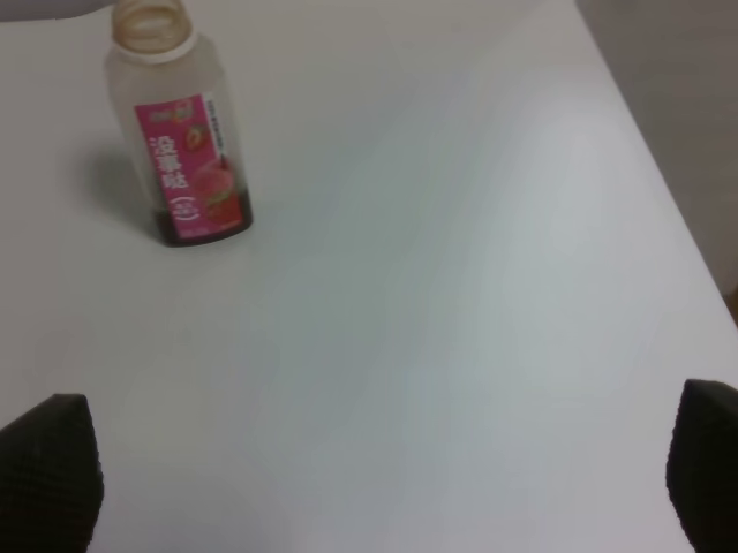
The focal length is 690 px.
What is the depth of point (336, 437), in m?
0.36
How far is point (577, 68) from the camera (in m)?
0.57
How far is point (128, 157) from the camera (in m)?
0.48
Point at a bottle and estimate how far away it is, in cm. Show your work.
Position in the image: (167, 89)
Edge pixels: (122, 130), (231, 106)
Size in the image = sqrt((231 - 122)^2 + (130 - 106)^2) = 112 px
Actual size: about 5.9 cm
Distance from the camera = focal length * actual size / size in the image = 690 * 5.9 / 112 = 36.3 cm
